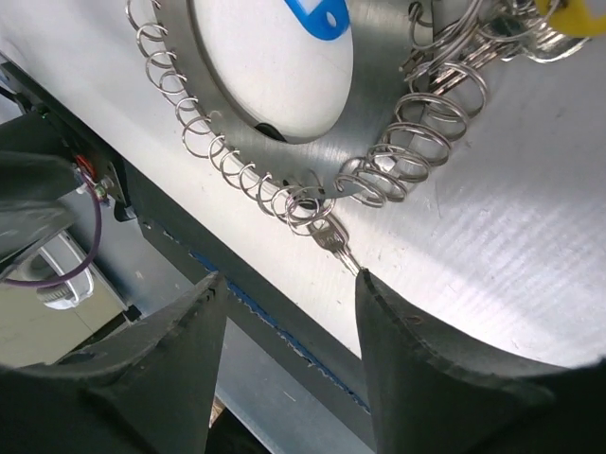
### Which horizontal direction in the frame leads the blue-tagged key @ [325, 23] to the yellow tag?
right

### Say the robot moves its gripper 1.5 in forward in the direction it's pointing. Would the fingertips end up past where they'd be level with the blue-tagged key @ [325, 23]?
no

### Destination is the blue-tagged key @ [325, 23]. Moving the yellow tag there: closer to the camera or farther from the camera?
farther

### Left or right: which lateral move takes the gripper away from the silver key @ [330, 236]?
left

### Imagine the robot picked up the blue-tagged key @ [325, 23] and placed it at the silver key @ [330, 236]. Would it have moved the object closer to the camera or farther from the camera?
farther

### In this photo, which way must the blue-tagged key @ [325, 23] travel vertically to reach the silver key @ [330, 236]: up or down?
down

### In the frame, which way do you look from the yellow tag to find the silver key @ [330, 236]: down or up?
down

